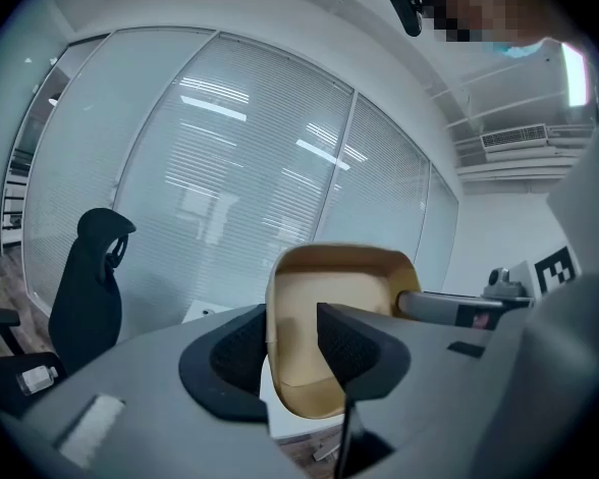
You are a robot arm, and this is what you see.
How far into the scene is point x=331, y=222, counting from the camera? About 0.884m.
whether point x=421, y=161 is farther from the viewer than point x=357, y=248 Yes.
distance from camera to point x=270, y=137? About 0.694m.
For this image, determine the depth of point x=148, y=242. About 0.553m.
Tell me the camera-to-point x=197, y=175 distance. About 0.601m.
